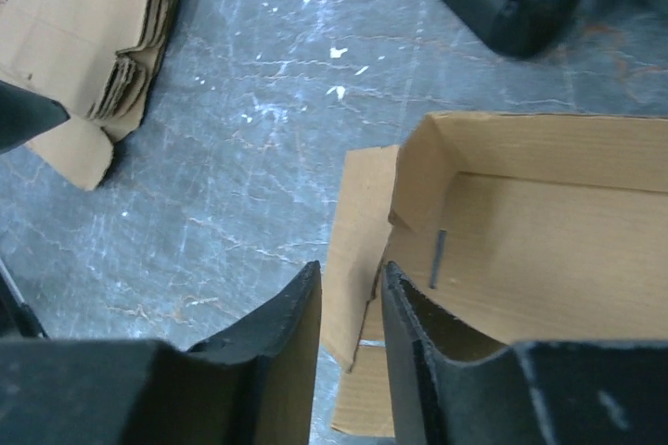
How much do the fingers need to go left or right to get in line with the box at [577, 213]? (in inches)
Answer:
3.8 inches to the right
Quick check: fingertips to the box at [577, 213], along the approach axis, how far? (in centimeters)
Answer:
3.1 centimeters
